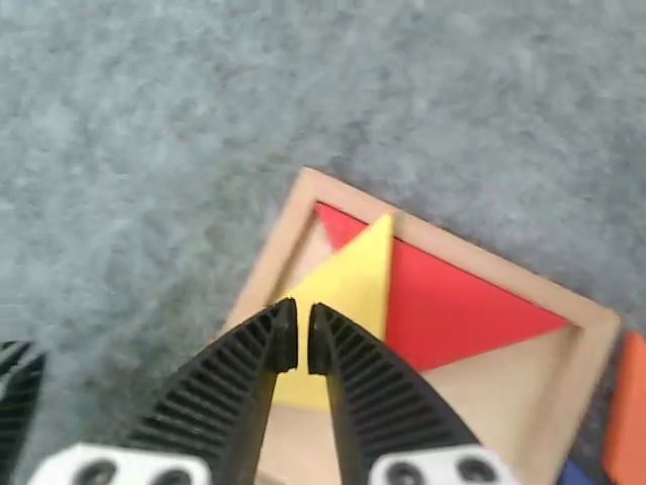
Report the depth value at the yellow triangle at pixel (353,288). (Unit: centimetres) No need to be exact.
It's 17 cm away.
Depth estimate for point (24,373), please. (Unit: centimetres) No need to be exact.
I'd estimate 14 cm.
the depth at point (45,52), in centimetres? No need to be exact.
Somewhere near 21 cm.
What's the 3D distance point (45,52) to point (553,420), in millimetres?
That's roughly 257 mm.
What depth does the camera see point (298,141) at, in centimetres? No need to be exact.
19 cm or so.
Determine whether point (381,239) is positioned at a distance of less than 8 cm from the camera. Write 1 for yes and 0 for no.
0
